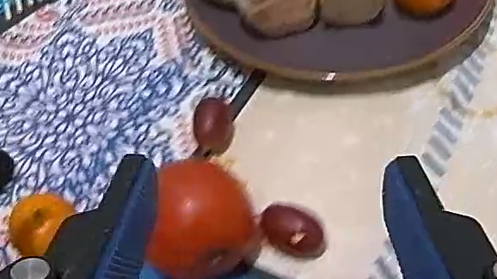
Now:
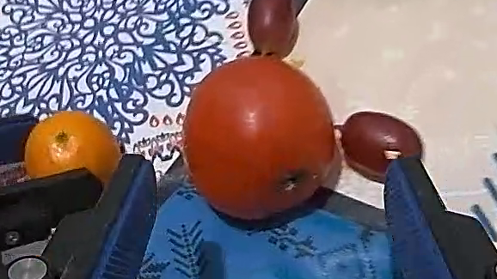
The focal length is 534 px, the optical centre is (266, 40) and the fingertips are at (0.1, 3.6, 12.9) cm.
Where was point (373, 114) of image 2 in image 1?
[285, 206]
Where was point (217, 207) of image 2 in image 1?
[161, 273]
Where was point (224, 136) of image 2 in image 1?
[168, 219]
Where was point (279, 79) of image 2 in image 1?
[213, 176]
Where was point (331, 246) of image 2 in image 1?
out of view
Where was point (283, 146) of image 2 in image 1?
[213, 229]
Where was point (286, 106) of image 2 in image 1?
[217, 199]
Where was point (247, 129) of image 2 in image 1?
[185, 214]
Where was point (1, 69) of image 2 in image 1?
out of view
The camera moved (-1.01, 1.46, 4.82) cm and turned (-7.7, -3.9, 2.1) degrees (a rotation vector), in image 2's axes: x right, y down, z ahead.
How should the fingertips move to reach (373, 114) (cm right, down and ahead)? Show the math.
Same point in image 1: (285, 206)
Lens distortion: small
Corrected for the turn = (285, 206) rotated by (7.7, 3.9, -2.1) degrees = (325, 129)
Disparity in x = 325 - 373 = -48 px
Pixels from centre = 325 - 266 = 59 px
Depth = (focal length · move right - pixels from centre · move ahead) / disparity = (534 · (-1.01) - 59 · 4.82) / (-48) = (-539.34 - 284.38) / (-48) = -823.72 / (-48) = 17.2 cm
Right of the camera = (x - centre x) · depth / focal length = (373 - 266) · 17.2 / 534 = 3.4 cm
Down from the camera = (y - centre y) · depth / focal length = (114 - 40) · 17.2 / 534 = 2.4 cm
From the fingertips = (right, down, depth) - fingertips = (3.4, 2.4, 17.2) - (0.1, 3.6, 12.9) = (3.3, -1.2, 4.3) cm
Between the fingers? no
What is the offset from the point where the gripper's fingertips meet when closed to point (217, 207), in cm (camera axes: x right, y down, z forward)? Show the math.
Same point in image 1: (161, 273)
Lens distortion: too large to triangulate
Depth by eye ≈ 15.7 cm
Right of the camera ≈ -1.5 cm
Down from the camera ≈ 5.1 cm
From the fingertips = (right, down, depth) - fingertips = (-1.5, 5.1, 15.7) - (0.1, 3.6, 12.9) = (-1.6, 1.5, 2.8) cm
Between the fingers? no
